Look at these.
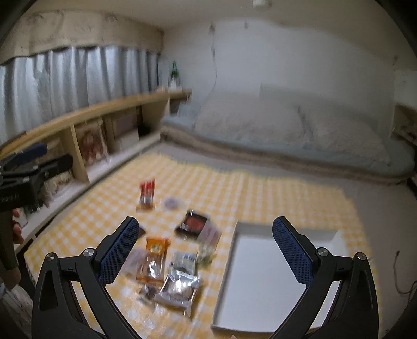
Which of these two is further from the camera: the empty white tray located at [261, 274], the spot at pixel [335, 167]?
The spot at pixel [335, 167]
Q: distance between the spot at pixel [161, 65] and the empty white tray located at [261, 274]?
Roughly 57.6 in
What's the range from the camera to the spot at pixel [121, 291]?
Roughly 8.8 in
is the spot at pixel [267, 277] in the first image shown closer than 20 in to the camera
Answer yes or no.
Yes
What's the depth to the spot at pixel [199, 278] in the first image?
Roughly 10.3 in
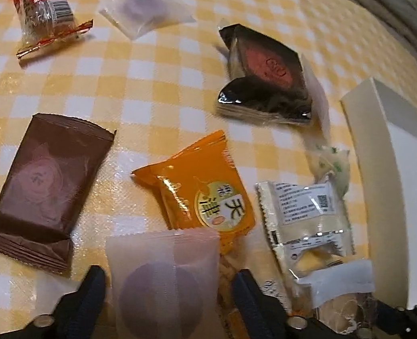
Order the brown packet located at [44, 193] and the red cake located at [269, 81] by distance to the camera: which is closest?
The brown packet
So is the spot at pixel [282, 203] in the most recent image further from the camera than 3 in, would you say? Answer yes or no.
Yes
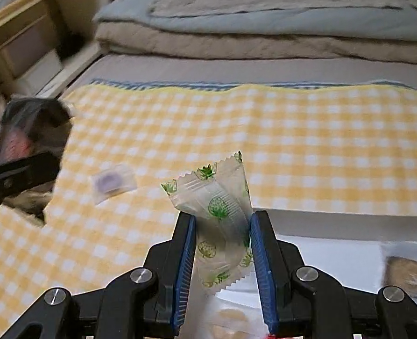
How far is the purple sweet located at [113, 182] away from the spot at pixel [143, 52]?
Roughly 19.3 in
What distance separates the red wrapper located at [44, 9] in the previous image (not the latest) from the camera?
Roughly 4.6 in
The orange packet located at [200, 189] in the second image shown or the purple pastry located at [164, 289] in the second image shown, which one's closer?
The purple pastry
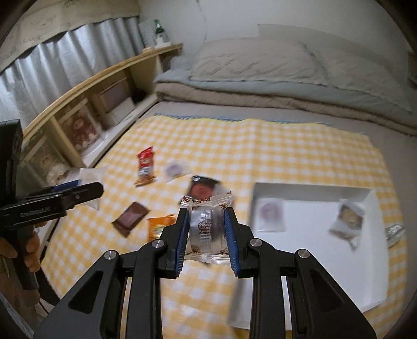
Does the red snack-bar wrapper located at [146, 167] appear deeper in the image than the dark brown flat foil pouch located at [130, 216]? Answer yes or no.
Yes
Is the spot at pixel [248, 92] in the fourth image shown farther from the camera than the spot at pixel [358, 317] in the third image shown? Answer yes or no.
Yes
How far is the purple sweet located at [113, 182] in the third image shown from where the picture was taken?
Roughly 17.8 in
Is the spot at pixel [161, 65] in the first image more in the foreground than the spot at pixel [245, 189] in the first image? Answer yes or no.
No
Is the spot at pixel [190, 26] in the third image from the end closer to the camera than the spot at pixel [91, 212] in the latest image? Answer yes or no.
Yes
